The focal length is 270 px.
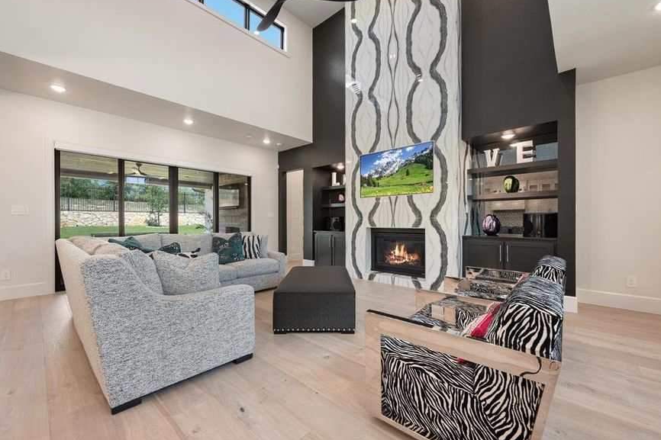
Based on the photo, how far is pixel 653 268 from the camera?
3.08m

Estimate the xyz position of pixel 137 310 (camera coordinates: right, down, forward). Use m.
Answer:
(-1.07, 0.50, 1.50)

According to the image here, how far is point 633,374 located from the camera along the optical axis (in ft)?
6.18

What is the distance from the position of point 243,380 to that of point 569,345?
267 cm

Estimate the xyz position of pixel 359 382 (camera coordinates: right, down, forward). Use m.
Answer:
(0.19, 1.06, 1.77)

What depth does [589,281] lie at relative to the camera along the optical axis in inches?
135

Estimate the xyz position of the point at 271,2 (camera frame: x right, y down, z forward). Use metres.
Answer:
(-1.22, -4.49, 5.59)

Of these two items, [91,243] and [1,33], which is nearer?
[91,243]

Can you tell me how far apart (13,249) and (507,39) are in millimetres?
7230

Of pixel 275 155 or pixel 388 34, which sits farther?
pixel 275 155

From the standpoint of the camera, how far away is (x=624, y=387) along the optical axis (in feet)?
5.71

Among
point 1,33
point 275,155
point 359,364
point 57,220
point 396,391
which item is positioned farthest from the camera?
point 275,155

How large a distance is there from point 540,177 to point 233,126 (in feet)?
16.4

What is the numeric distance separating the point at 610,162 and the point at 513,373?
3825mm

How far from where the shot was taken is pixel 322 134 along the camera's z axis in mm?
5876

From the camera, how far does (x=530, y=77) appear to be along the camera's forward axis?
11.2 feet

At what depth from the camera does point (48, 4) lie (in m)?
3.10

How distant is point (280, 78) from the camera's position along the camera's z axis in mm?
5499

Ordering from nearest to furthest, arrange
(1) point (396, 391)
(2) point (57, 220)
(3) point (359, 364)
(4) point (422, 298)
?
(1) point (396, 391), (3) point (359, 364), (4) point (422, 298), (2) point (57, 220)

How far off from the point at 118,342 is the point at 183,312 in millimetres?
327

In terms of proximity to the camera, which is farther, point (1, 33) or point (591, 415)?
point (1, 33)

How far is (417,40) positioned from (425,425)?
15.8 feet

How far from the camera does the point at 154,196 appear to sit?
5072 mm
